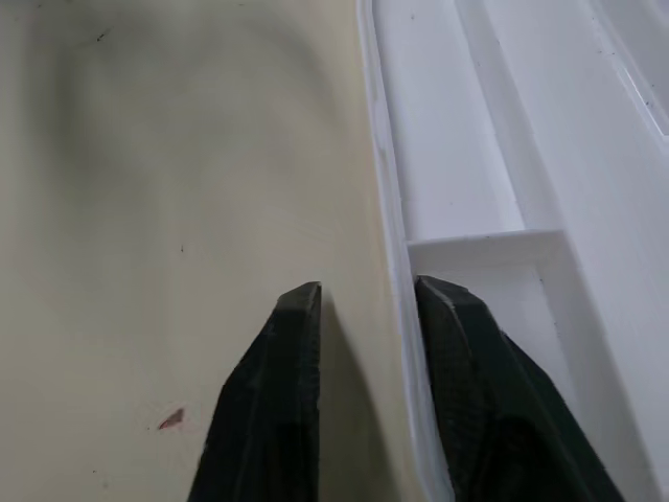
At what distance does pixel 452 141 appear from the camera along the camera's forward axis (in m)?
0.136

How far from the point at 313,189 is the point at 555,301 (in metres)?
0.073

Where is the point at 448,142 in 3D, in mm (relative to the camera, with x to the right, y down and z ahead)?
(40, -36, 135)

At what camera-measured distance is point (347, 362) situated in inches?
3.91

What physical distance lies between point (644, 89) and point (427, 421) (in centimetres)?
12.5

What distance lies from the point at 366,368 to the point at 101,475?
6.6cm

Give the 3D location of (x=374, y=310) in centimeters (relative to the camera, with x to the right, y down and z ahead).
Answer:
(1.2, 1.5, 10.4)

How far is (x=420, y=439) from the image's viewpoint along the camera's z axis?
0.259 feet

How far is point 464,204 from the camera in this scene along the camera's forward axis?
124 millimetres

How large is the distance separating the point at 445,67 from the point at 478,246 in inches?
3.15

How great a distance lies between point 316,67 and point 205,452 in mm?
133

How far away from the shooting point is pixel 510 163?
12.8 cm

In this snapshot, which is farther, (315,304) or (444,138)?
(444,138)

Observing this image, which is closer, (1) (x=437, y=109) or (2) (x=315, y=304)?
(2) (x=315, y=304)

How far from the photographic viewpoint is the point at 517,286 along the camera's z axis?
0.108m

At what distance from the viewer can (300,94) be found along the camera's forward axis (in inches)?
5.67

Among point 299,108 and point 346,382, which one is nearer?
point 346,382

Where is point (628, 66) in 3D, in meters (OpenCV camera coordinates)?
(0.098, -0.060, 0.132)

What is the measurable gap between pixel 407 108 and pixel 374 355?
0.088 metres

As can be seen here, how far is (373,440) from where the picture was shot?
9.0 centimetres

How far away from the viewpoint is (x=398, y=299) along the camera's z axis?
0.305 ft
